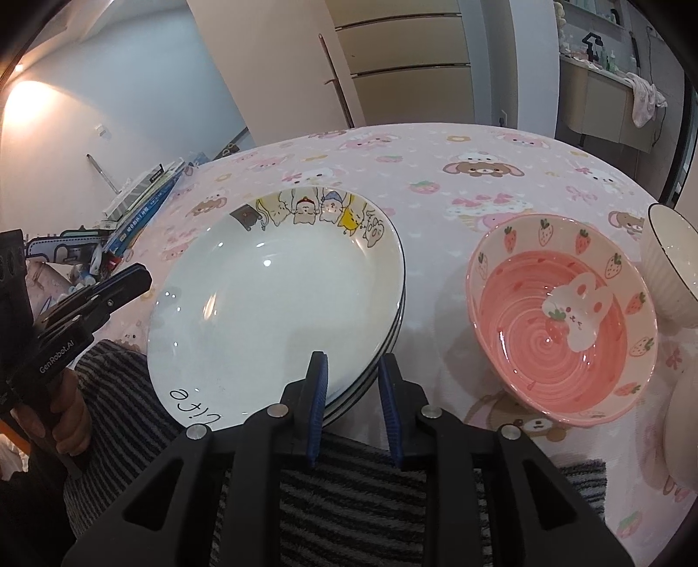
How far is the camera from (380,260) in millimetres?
167

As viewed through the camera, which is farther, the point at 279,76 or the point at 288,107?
the point at 288,107

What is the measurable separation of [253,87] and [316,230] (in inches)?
70.66

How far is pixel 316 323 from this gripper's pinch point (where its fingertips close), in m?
0.05

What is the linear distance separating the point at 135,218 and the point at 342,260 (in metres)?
0.54

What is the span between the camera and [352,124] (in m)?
1.32

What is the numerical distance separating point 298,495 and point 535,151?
43.5 centimetres

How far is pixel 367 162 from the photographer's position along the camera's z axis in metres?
0.32

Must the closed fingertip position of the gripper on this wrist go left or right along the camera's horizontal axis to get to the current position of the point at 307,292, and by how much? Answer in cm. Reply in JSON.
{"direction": "left", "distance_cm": 2.9}

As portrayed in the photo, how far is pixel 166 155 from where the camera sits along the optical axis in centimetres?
204.7

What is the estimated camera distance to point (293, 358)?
0.533 feet

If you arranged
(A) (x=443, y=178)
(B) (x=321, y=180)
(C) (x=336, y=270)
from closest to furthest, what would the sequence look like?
(C) (x=336, y=270) < (A) (x=443, y=178) < (B) (x=321, y=180)

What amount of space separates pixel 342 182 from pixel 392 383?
0.27 meters

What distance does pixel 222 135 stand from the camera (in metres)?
2.77

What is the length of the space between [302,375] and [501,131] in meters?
0.43

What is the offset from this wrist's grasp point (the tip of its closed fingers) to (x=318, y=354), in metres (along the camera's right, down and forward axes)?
(-0.014, -0.009, -0.015)

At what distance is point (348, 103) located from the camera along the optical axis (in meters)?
1.21

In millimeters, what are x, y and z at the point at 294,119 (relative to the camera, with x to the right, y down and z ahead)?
(-355, -1142, 1489)

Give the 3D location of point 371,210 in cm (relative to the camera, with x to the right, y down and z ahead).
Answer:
(1.7, -5.5, 17.7)

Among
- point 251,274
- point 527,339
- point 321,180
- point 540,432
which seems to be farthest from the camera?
point 321,180

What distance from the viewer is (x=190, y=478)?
0.04 metres

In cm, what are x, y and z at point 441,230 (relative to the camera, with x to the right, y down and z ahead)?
(8.1, -5.3, 21.9)

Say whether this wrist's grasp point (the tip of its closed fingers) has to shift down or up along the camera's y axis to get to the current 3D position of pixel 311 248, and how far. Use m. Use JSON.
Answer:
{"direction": "up", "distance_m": 0.071}

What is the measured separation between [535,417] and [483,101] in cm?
182.1

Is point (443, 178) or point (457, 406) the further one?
point (443, 178)

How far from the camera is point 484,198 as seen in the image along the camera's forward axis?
0.23 metres

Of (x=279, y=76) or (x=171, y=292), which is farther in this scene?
(x=279, y=76)
